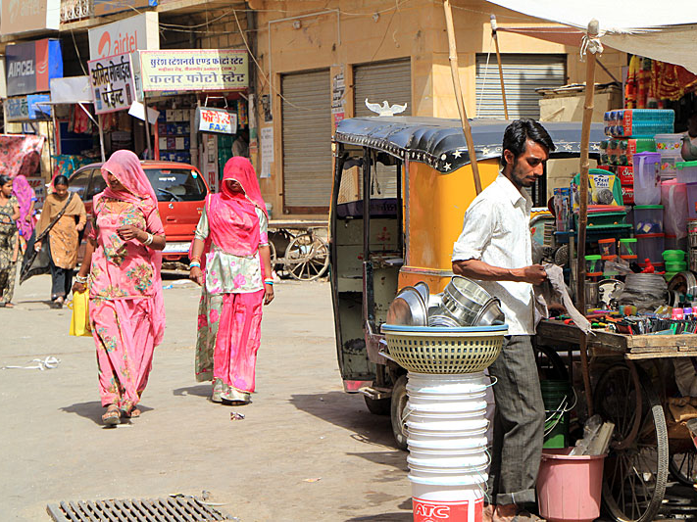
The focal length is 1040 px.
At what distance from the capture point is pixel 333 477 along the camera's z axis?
5863mm

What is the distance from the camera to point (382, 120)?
23.7ft

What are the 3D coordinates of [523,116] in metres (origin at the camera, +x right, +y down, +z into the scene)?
(3.09, -2.55, 18.37)

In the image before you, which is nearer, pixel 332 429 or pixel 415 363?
pixel 415 363

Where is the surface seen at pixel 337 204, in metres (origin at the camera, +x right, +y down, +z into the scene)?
(-0.08, -0.42, 7.63)

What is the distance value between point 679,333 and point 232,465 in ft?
9.34

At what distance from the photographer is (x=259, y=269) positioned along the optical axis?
8221 mm

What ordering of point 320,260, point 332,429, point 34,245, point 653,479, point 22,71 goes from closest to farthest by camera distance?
point 653,479 → point 332,429 → point 34,245 → point 320,260 → point 22,71

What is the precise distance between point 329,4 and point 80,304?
12684mm

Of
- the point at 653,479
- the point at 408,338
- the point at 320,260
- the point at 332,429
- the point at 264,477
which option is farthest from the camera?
the point at 320,260

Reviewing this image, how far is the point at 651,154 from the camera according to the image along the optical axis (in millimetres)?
5456

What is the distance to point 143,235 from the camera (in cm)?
746

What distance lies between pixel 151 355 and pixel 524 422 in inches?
152

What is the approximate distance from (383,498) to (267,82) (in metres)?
16.3

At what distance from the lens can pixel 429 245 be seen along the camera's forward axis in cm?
597

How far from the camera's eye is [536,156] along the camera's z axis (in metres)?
4.55

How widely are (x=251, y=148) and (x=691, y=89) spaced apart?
1138cm

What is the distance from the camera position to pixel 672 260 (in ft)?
17.1

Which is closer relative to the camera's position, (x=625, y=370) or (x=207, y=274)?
(x=625, y=370)

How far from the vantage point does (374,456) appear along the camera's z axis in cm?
636

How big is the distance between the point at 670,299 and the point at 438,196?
1.43 meters

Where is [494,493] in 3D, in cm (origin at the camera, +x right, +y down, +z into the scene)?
(65, 104, 467)

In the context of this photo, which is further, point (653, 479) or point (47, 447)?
point (47, 447)
